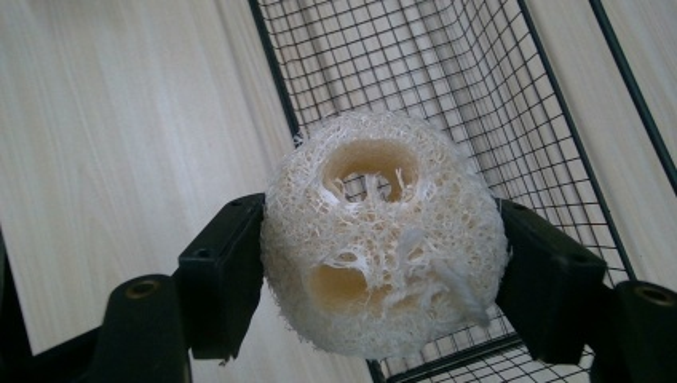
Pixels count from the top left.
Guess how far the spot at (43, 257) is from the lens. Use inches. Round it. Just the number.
10
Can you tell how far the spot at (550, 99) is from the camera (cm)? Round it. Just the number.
27
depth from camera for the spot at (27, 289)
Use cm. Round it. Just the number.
26
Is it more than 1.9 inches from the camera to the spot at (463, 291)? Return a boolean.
True
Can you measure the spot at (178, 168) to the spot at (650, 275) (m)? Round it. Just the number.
0.36
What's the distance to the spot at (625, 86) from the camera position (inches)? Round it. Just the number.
10
